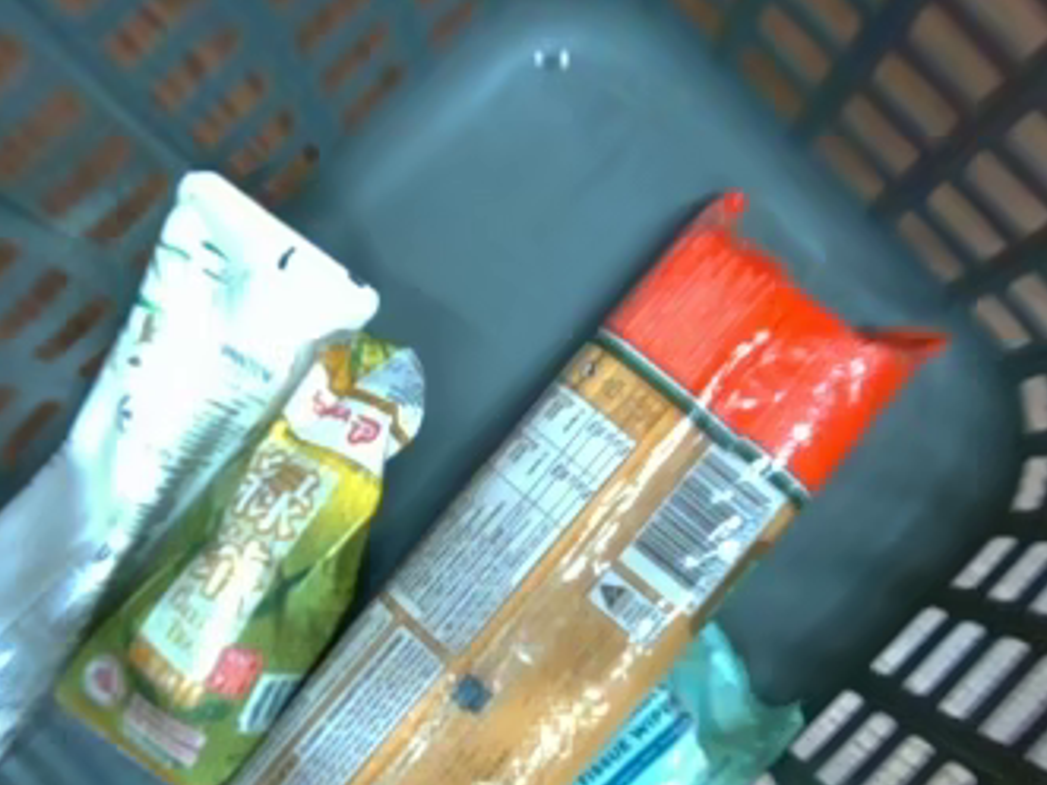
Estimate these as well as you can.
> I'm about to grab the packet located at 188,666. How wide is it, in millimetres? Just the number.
52
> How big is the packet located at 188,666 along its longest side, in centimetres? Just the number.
13.7
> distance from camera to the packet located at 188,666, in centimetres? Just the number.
28.1
